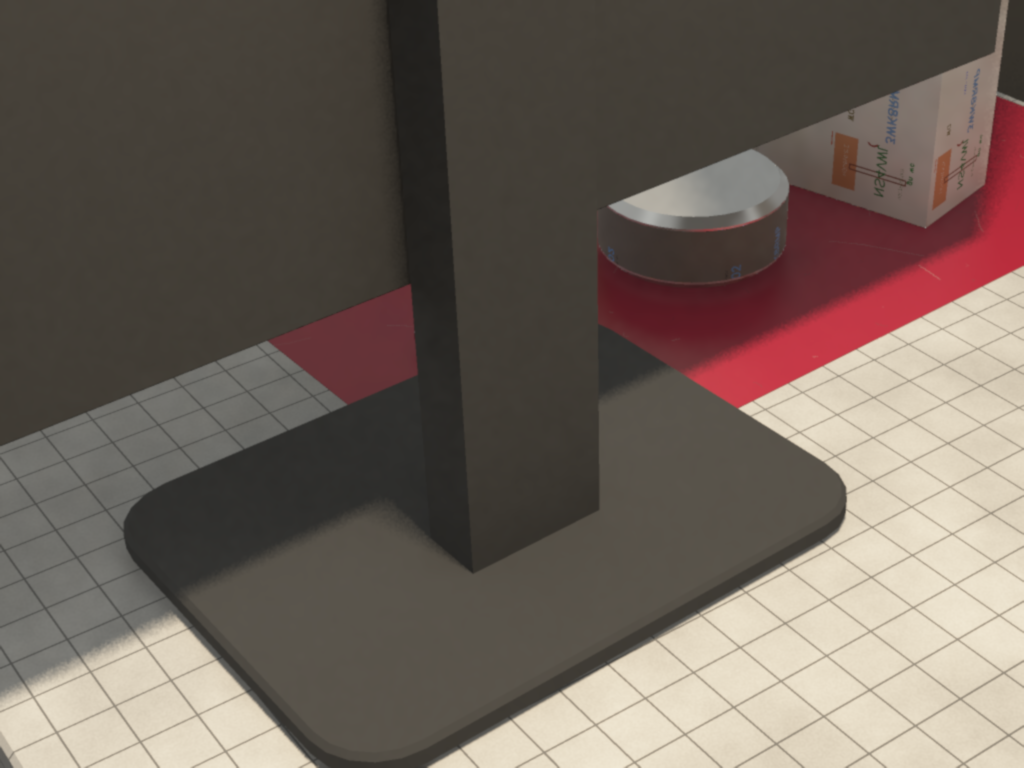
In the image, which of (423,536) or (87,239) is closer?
(87,239)

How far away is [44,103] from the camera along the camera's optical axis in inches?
17.07

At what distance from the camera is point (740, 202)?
735 mm

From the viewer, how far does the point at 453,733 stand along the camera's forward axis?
0.514 metres

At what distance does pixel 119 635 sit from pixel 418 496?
0.375ft

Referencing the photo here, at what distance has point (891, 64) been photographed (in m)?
0.635

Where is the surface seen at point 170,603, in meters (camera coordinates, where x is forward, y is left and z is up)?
(0.581, 0.116, -0.075)

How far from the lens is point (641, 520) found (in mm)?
593

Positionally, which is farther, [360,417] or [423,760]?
[360,417]

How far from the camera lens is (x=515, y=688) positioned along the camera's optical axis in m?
0.526

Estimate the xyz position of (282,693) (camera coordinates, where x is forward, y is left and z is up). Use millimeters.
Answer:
(528, 71, -96)

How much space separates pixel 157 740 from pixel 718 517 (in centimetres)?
20.3

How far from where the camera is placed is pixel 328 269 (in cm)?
51.3

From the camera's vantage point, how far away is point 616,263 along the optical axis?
0.755m

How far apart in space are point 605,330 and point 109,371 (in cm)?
26.7

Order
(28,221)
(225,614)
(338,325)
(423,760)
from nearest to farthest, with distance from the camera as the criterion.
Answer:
(28,221)
(423,760)
(225,614)
(338,325)

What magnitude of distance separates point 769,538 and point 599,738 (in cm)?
10.3

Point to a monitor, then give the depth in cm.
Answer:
(468, 196), 49.9 cm
